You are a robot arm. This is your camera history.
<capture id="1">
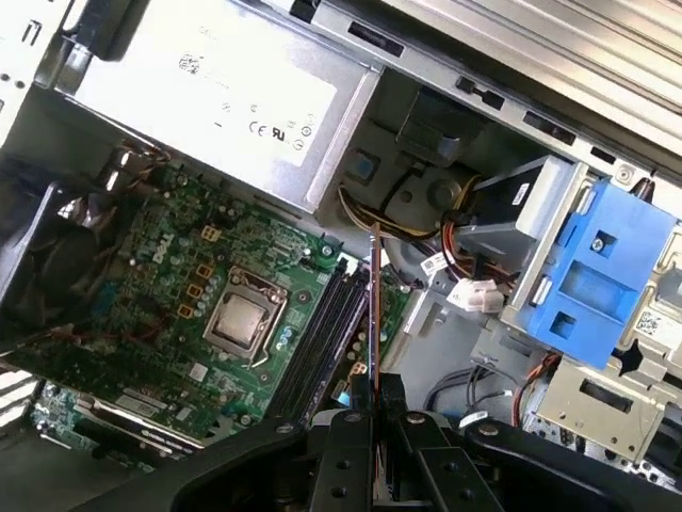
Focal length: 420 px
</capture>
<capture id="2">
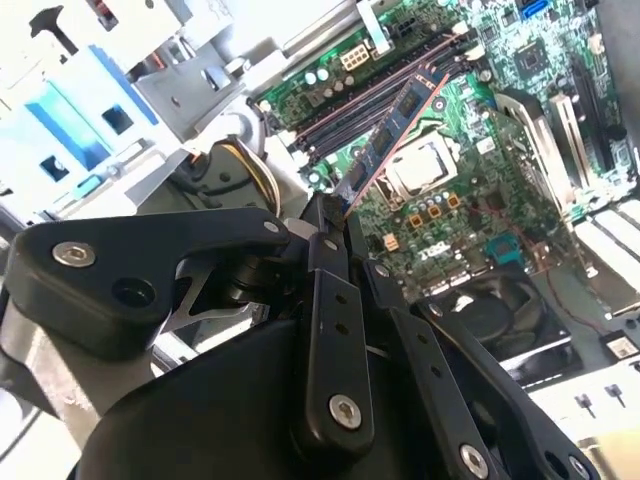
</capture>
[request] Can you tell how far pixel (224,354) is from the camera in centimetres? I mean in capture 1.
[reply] 34.7 centimeters
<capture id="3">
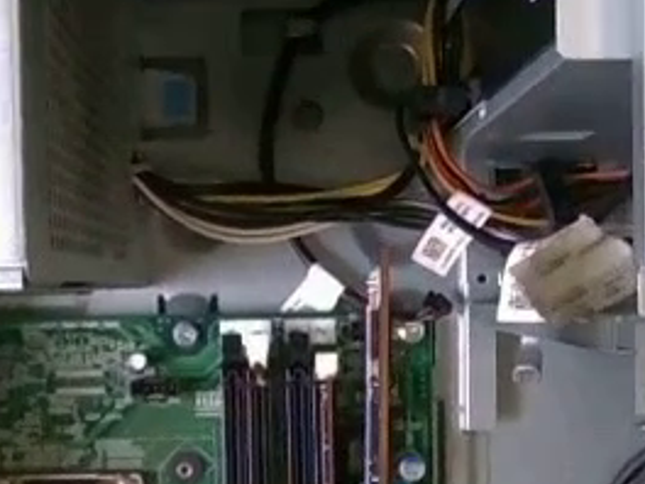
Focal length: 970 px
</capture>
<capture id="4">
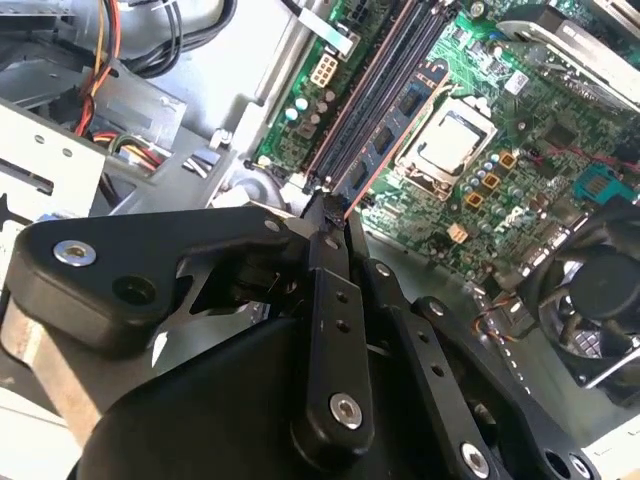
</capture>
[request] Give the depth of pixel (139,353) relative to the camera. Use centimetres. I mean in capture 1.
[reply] 34.9 centimeters
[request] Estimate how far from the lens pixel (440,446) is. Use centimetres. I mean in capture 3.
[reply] 31.8 centimeters
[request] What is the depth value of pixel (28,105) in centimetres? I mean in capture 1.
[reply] 18.9 centimeters
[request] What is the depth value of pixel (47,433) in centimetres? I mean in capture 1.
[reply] 34.7 centimeters
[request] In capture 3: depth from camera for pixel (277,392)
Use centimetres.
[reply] 29.9 centimeters
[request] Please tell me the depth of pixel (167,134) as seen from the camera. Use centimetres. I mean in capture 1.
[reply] 20.3 centimeters
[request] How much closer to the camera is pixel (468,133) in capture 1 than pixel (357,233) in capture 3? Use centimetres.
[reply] 11.4 centimeters
